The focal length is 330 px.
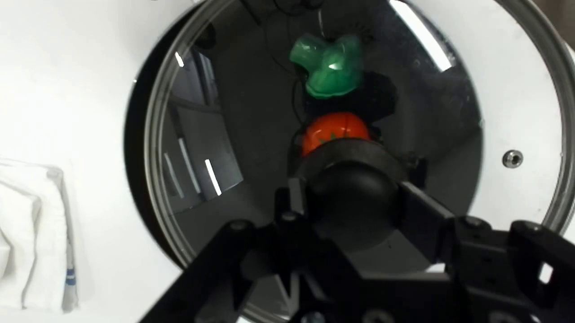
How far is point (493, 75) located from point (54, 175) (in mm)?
448

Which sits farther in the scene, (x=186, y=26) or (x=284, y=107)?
(x=284, y=107)

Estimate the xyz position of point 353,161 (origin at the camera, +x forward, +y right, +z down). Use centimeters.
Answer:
(15.4, 3.1, 0.0)

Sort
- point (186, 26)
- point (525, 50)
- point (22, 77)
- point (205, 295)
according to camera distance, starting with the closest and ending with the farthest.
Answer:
point (205, 295)
point (186, 26)
point (525, 50)
point (22, 77)

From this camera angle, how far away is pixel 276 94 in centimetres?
31.0

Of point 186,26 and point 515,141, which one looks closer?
point 186,26

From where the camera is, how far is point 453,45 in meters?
0.287

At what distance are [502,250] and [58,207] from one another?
414 mm

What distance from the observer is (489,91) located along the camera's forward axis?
0.974 ft

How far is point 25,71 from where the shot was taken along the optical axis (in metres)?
0.332

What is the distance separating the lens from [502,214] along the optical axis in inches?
12.91

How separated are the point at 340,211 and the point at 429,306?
66mm

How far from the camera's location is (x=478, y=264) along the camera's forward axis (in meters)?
0.094

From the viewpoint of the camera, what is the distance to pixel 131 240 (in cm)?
37.8

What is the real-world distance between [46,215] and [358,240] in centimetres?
37.2

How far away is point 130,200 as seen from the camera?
1.199 ft

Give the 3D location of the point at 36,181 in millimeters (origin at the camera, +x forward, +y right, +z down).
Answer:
(358, -271, 21)

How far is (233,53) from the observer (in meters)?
0.296

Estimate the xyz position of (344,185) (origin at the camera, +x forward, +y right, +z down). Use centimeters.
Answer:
(14.8, 2.6, 1.1)

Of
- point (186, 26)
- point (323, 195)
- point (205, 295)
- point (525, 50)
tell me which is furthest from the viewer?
point (525, 50)

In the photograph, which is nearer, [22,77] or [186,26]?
[186,26]

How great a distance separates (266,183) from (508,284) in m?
0.254

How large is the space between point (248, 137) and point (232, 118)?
0.91 inches
